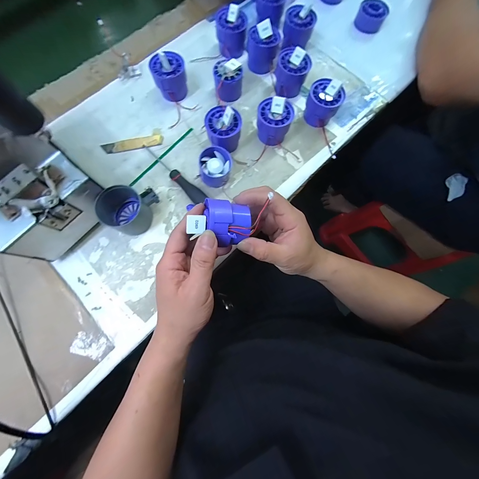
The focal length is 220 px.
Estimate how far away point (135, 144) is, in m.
0.359
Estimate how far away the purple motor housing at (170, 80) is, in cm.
36.5
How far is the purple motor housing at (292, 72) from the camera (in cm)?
37.0
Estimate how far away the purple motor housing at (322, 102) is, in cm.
35.8
